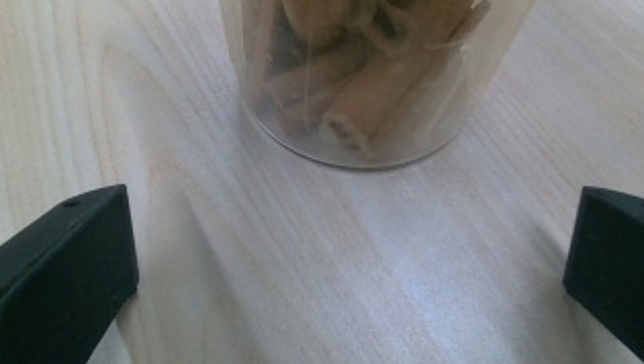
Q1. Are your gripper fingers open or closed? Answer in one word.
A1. Open

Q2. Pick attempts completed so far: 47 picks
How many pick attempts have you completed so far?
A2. 47 picks

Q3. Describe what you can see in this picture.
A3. A clear container holding brown, rolled sticks that look like cinnamon stands on a light wooden surface, with two dark gripper fingers at the sides.

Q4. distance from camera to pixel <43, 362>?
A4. 2.3 inches

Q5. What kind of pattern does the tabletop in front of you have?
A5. It has a pale wood grain pattern with fine streaks.

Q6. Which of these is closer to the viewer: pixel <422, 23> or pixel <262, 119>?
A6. Pixel <422, 23>

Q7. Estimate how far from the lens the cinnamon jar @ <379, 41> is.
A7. 3.1 inches

